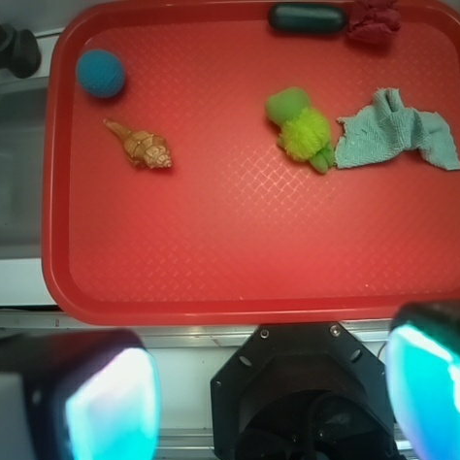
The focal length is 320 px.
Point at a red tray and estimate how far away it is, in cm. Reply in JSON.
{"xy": [273, 272], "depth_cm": 28.2}
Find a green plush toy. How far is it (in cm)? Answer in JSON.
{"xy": [301, 128], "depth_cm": 26.7}
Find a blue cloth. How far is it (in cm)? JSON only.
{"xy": [399, 136], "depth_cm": 27.3}
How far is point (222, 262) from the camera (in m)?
0.281
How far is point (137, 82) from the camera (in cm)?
28.9
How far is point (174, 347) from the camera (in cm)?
28.3
